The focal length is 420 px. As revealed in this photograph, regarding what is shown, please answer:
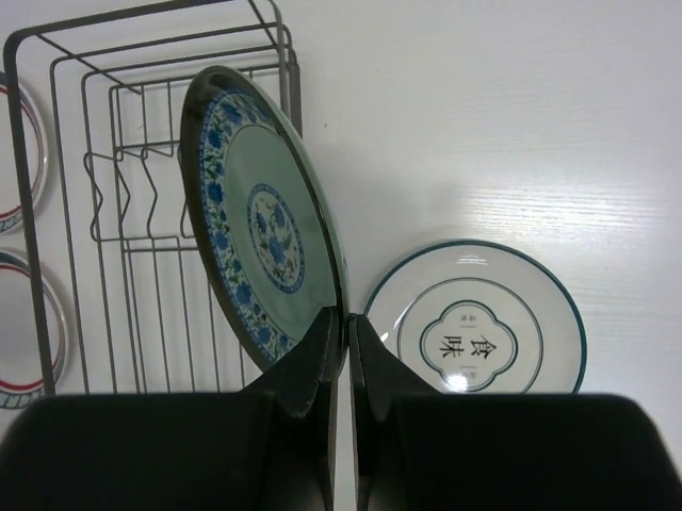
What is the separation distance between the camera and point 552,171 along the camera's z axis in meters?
0.366

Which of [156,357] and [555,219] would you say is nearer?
[555,219]

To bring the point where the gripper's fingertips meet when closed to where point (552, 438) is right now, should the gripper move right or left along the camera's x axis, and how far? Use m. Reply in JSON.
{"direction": "right", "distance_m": 0.018}

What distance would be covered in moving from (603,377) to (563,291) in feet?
0.301

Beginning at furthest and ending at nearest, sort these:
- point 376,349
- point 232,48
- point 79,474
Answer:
point 232,48
point 376,349
point 79,474

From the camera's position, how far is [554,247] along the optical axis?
0.372m

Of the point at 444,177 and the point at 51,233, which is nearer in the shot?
the point at 444,177

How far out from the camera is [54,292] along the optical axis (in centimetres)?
49.7

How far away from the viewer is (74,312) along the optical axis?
0.494 meters

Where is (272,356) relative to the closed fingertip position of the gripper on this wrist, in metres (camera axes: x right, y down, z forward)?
(-0.036, 0.027, 0.064)

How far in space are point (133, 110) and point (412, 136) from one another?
301mm

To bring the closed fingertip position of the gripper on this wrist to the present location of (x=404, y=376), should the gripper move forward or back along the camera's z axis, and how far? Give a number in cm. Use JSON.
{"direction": "back", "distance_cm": 6.2}

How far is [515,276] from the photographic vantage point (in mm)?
381

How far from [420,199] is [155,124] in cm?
29.2

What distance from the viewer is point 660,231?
35.3 cm

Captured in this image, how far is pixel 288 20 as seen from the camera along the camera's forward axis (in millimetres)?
403

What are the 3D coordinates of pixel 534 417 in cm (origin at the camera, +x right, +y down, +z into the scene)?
(1.5, 1.2, 3.3)

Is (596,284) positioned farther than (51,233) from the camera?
No

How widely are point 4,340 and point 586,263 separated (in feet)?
2.190

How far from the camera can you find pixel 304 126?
0.411 m

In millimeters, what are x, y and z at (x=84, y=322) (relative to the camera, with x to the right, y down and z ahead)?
(-313, 73, 492)

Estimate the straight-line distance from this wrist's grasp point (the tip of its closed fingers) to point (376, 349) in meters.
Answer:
0.046

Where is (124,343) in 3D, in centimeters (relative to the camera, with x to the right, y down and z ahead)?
(-26.1, 9.6, 48.3)

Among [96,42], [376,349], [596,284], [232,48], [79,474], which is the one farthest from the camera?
[96,42]

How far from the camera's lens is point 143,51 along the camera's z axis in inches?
17.25

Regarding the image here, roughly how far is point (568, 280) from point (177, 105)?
0.421 meters

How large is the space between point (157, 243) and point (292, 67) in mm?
236
